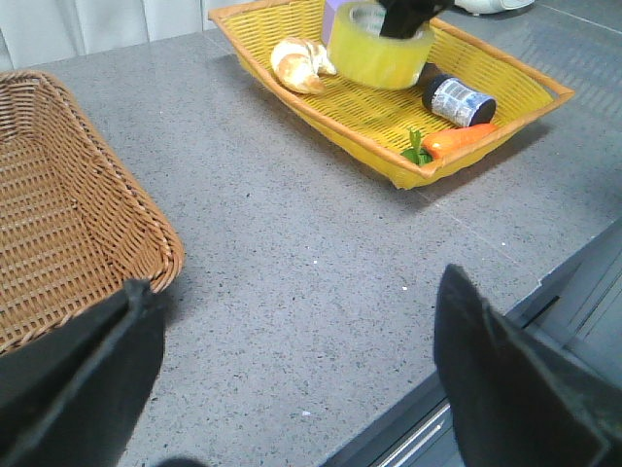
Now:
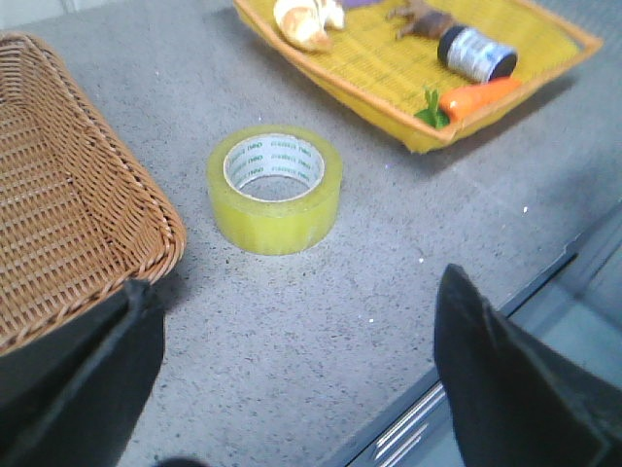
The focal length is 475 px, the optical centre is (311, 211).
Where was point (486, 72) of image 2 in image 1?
[467, 117]
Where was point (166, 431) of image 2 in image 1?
[154, 441]
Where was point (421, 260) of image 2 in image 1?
[404, 288]
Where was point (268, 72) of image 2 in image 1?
[265, 113]
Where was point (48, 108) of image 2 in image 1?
[58, 140]
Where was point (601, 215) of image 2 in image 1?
[574, 250]
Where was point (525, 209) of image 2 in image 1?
[503, 244]
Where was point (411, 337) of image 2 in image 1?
[393, 359]
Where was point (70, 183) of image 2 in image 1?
[75, 209]
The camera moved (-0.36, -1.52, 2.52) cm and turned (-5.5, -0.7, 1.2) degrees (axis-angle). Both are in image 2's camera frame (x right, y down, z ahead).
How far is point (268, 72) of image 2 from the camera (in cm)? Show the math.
In image 1: (265, 113)
Lens distortion: small
Without the rotation = (265, 113) rotated by (5.5, 0.7, -1.2) degrees = (267, 65)
Parallax in y = 65 - 72 = -7 px, too small to triangulate
Depth: about 56.2 cm
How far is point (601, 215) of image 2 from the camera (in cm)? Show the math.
In image 1: (574, 250)
Lens distortion: small
Without the rotation = (574, 250) rotated by (5.5, 0.7, -1.2) degrees = (581, 199)
Parallax in x = 581 - 601 = -20 px
Pixels from centre = 581 - 311 = 270 px
Depth = (focal length * move right - pixels from centre * move ahead) / parallax = (475 * (-0.36) - 270 * 2.52) / (-20) = (-171 - 680.4) / (-20) = -851.4 / (-20) = 42.6 cm
